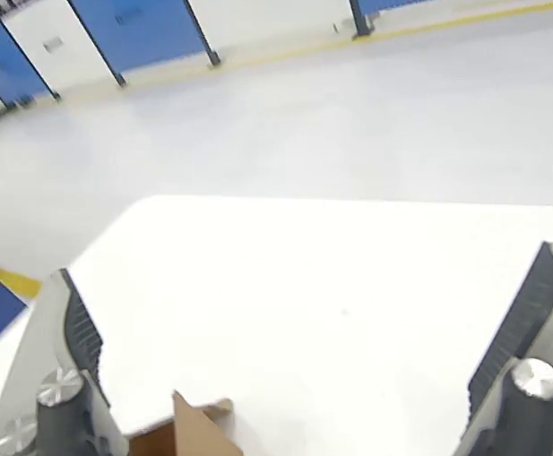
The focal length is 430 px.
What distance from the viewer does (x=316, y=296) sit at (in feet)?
1.58

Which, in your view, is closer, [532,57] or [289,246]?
[289,246]

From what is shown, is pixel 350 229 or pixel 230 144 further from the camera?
pixel 230 144

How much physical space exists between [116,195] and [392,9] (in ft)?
7.61

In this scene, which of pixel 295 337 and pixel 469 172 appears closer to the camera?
pixel 295 337

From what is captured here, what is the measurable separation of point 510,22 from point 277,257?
2.70 m

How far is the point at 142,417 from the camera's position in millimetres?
433

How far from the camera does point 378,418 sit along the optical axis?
35.2 cm

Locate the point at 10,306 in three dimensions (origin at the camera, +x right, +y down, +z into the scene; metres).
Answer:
(-0.955, 0.283, 1.515)

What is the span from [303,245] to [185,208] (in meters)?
0.27

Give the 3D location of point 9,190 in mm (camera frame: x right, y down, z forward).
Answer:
(-2001, -295, 3198)

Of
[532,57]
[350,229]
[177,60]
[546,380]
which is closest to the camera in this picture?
[546,380]

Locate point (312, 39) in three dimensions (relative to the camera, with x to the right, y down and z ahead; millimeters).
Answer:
(319, -1491, 3410)

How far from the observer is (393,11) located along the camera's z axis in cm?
310.2

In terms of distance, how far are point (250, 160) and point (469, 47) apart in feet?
4.58

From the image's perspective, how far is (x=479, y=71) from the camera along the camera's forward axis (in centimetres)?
216.4

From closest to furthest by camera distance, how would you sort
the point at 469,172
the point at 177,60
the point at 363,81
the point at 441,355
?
the point at 441,355, the point at 469,172, the point at 363,81, the point at 177,60

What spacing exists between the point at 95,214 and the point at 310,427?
7.415 ft

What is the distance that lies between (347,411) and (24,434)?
333 millimetres

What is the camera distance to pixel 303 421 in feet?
1.23

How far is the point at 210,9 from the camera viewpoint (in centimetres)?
352.8

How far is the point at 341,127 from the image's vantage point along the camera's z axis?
7.165 ft

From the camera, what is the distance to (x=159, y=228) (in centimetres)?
71.1
